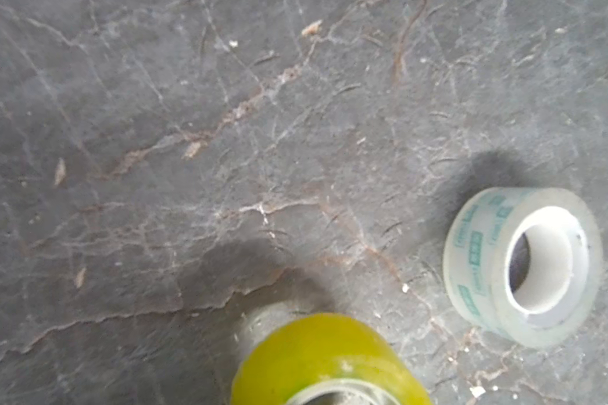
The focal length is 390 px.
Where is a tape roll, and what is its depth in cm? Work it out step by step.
Position in the image: (533, 313)
Edge pixels: (443, 266), (602, 268)
Size in the image = √((602 − 443)² + (268 − 266)²) = 159 px
Actual size ≈ 5.0 cm
Distance from the camera = focal length × actual size ÷ size in the image = 390 × 5.0 ÷ 159 = 12.3 cm
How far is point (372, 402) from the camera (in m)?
0.096
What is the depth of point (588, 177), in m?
0.149
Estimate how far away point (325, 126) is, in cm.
11.6
